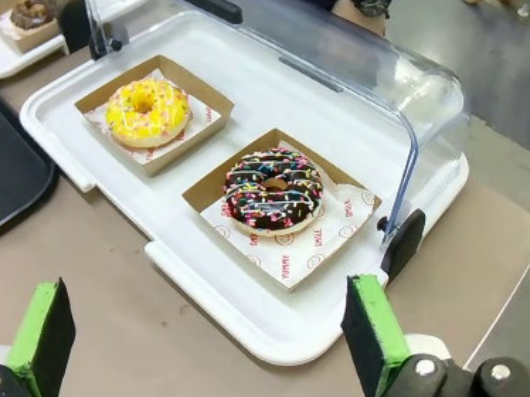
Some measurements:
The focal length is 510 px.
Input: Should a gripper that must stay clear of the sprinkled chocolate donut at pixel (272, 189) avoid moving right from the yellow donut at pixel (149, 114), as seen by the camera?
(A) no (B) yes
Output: B
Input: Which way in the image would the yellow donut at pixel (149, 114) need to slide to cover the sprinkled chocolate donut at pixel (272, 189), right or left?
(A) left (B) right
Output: B
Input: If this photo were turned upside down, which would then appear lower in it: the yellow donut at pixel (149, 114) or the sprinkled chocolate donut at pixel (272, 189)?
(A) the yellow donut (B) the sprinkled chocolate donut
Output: A
